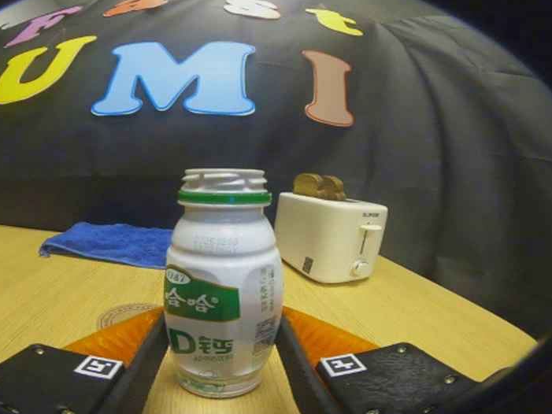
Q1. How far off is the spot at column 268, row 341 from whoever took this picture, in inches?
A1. 4.8 inches

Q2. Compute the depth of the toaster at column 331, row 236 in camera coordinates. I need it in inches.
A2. 14.8 inches

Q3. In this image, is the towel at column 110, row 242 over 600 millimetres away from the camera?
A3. no

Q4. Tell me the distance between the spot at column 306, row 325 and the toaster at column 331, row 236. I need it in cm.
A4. 26.6 centimetres

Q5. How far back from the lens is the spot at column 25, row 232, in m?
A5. 0.393 metres

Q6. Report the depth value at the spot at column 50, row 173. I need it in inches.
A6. 16.7 inches

